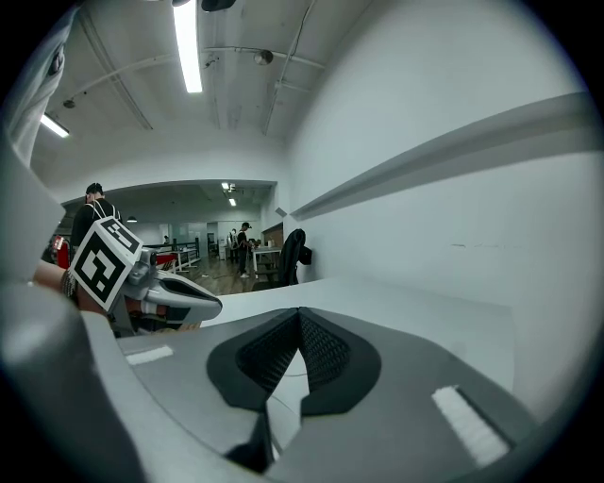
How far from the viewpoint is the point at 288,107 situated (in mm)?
1789

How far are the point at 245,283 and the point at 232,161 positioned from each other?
257.4 centimetres

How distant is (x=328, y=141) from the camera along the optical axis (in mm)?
1236

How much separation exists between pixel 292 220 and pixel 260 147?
1576 mm

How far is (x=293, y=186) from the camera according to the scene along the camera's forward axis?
228.0cm

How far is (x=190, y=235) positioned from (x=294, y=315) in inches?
241.55

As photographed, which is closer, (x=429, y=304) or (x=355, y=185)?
(x=429, y=304)

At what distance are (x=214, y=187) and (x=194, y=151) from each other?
2762mm

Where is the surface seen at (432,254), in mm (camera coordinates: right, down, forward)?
(716, 84, 624)

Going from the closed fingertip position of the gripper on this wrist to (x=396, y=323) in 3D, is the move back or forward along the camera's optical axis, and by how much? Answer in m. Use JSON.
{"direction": "forward", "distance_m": 0.293}

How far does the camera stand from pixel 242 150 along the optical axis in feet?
7.55

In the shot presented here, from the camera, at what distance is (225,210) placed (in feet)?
16.00

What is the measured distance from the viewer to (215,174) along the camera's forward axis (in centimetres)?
213.8

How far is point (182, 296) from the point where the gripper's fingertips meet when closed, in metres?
0.16

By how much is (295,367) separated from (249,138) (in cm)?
327.0

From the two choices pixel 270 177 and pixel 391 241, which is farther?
pixel 270 177

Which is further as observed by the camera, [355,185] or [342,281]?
[355,185]

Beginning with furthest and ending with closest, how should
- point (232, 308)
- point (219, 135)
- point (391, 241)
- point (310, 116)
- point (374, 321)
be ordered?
point (219, 135)
point (310, 116)
point (391, 241)
point (232, 308)
point (374, 321)

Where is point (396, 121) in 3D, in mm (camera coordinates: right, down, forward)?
(531, -671, 579)

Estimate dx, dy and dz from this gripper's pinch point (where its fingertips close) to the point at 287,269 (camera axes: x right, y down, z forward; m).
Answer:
(-0.181, 0.303, 1.528)

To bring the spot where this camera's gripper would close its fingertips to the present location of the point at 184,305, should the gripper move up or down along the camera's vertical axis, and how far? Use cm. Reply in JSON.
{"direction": "down", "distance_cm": 3.0}

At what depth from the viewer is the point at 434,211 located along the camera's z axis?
60.4 cm

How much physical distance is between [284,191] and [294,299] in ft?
7.47

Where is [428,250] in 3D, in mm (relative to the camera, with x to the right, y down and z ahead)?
(707, 65, 645)

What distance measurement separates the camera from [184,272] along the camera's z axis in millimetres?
3612

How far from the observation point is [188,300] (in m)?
0.15

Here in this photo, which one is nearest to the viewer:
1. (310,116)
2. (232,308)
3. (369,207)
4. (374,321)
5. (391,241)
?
(374,321)
